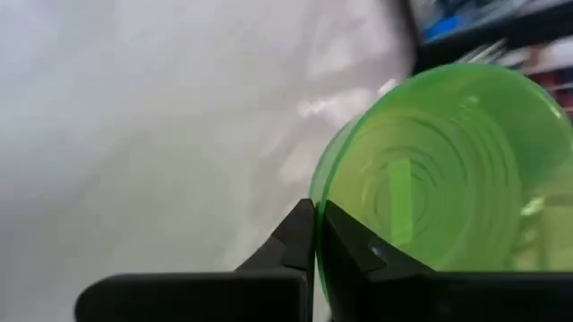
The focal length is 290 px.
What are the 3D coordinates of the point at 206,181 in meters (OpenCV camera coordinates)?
(-0.044, 0.009, 0.154)

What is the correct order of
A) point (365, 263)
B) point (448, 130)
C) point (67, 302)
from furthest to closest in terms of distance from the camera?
1. point (448, 130)
2. point (67, 302)
3. point (365, 263)

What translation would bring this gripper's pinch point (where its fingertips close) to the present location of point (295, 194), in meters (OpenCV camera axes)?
(-0.005, 0.004, 0.108)

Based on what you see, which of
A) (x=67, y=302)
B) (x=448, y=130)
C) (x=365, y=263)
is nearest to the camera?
(x=365, y=263)

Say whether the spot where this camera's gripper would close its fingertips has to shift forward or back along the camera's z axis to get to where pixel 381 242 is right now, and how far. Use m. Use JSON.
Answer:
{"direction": "back", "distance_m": 0.038}

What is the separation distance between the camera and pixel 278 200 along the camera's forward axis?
201 millimetres

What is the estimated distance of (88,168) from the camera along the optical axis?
4.36 inches

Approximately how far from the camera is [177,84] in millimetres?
144

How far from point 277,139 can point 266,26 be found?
0.08 metres

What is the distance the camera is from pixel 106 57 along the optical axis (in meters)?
0.12

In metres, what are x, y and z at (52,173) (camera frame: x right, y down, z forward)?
(-0.084, 0.003, 0.101)

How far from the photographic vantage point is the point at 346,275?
6.9 cm

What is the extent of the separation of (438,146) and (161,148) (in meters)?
0.13

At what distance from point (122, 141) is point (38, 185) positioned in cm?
3.3

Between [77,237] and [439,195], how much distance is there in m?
0.15

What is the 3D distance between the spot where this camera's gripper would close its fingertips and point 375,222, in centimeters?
3.8

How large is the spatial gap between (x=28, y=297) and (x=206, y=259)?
2.79 inches

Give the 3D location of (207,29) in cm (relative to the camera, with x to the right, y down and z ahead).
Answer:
(-4.5, -7.5, 15.9)

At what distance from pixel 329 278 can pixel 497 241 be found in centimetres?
10.1

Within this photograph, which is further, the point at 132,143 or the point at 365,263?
the point at 132,143

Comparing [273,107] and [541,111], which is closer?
[541,111]

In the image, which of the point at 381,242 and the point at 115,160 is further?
the point at 115,160

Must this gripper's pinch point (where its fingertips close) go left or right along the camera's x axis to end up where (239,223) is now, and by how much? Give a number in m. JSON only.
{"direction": "left", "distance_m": 0.039}

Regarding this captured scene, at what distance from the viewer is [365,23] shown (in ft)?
1.07

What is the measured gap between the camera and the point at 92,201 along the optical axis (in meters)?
0.11

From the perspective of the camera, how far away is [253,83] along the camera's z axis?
0.19 meters

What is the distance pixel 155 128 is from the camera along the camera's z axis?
133 millimetres
